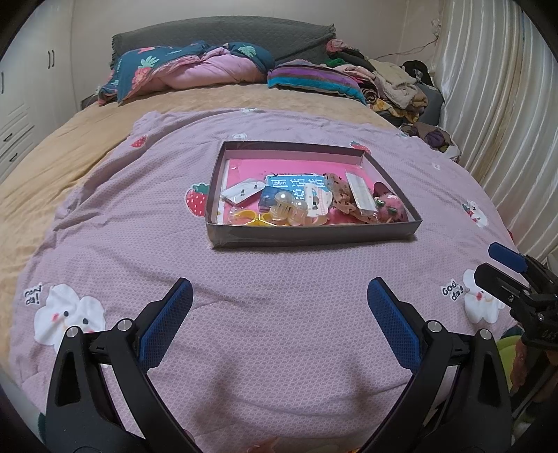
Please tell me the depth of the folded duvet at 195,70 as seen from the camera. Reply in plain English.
The range from the camera to the folded duvet at 195,70 is 0.920 m.
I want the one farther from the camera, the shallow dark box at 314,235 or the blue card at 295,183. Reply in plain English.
Between the shallow dark box at 314,235 and the blue card at 295,183, the greater distance from the camera belongs to the blue card.
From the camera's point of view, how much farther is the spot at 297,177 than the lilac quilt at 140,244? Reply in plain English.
The camera's distance to the spot at 297,177 is greater than its distance to the lilac quilt at 140,244 by 0.138 m.
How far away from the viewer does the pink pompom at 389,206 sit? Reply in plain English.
The estimated depth of the pink pompom at 389,206 from the camera is 0.276 m.
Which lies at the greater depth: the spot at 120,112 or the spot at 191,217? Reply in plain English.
Checking the spot at 120,112 against the spot at 191,217, the farther from the camera turns out to be the spot at 120,112.
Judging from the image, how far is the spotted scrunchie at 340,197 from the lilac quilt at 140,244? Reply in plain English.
The 3D distance between the spotted scrunchie at 340,197 and the lilac quilt at 140,244 comes to 0.274 m.
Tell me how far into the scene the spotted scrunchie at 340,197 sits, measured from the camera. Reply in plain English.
Along the camera's viewing axis, the spotted scrunchie at 340,197 is 0.283 m out.
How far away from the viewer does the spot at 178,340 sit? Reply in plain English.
Relative to the camera, the spot at 178,340 sits at a depth of 0.162 m.
